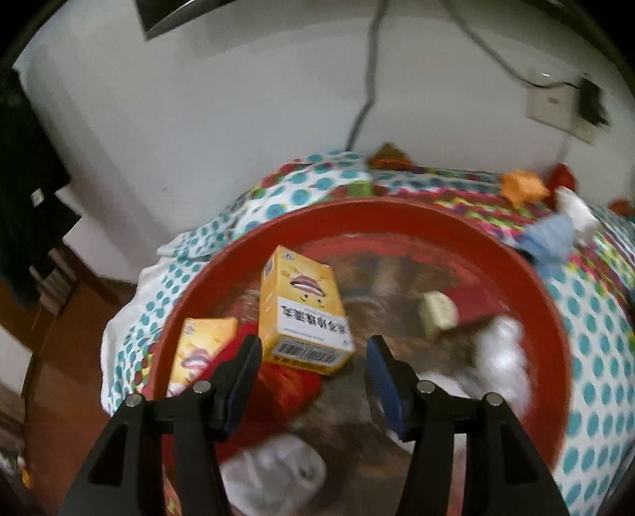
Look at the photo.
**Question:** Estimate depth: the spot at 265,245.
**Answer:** 238 mm.

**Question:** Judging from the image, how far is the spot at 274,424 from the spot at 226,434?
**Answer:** 73 mm.

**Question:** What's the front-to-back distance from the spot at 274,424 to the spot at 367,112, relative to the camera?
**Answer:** 166 mm.

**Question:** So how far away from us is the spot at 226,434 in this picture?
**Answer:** 62 mm.

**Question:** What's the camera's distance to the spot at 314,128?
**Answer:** 330 mm.

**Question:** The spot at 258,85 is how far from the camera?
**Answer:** 282 mm.

